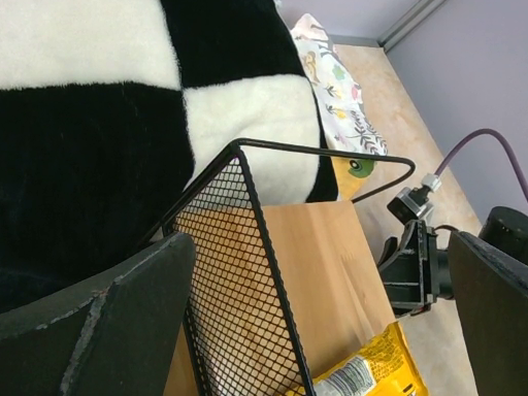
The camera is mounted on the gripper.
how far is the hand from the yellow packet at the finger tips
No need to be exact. Something like 14 centimetres.
